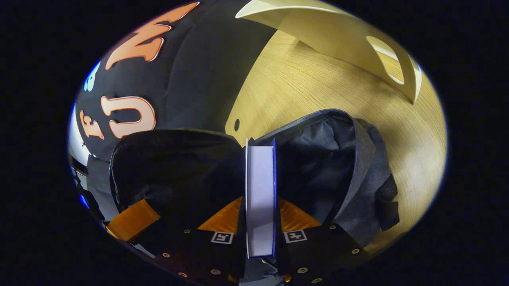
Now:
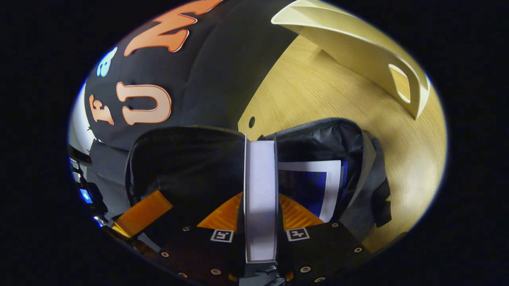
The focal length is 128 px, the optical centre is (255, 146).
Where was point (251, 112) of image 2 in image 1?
[236, 114]
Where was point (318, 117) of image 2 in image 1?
[302, 112]
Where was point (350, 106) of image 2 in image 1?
[335, 96]
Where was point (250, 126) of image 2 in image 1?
[236, 129]
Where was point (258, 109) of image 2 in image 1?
[241, 110]
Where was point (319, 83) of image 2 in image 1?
[299, 75]
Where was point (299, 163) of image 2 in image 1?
moved
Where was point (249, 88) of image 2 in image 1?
[231, 90]
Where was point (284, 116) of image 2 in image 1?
[266, 115]
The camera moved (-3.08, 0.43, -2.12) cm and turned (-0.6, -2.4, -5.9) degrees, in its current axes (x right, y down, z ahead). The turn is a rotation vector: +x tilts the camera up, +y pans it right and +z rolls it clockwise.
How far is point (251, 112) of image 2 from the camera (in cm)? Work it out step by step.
Match in image 1: (236, 114)
Lens distortion: too large to triangulate
Depth ≈ 57.8 cm
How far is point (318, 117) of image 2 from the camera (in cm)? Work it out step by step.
Match in image 1: (302, 112)
Lens distortion: too large to triangulate
Depth ≈ 24.1 cm
